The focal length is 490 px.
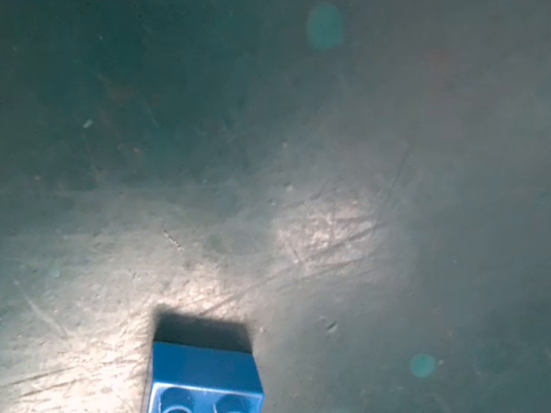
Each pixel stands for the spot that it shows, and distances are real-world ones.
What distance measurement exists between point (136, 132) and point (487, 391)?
0.15 m

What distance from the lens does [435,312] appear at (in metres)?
0.17

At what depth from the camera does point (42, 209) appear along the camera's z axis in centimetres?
12.9

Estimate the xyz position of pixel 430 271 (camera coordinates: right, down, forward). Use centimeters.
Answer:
(4.7, 2.1, 16.8)

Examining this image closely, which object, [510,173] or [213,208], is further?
[510,173]

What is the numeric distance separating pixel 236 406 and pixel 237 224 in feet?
0.16

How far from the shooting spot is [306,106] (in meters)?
0.14

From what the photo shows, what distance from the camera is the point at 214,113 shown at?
0.14m

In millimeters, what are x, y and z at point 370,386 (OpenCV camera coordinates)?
(32, 59, 173)

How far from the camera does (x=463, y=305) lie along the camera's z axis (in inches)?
6.86

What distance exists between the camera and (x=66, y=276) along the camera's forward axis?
0.444ft

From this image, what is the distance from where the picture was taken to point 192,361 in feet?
0.45

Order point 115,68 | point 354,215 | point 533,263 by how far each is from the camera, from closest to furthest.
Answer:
point 115,68 < point 354,215 < point 533,263

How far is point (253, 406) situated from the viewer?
0.434 feet

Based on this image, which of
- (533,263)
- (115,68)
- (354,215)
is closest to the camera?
(115,68)

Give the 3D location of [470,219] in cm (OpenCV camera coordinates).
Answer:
(5.7, 0.5, 16.7)

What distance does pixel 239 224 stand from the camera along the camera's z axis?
0.15 m

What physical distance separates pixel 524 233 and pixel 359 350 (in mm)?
59

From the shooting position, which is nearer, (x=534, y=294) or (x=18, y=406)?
(x=18, y=406)

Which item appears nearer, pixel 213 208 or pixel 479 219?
pixel 213 208

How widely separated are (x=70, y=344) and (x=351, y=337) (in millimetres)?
92

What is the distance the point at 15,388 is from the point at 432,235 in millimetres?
141

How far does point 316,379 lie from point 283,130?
0.08 meters
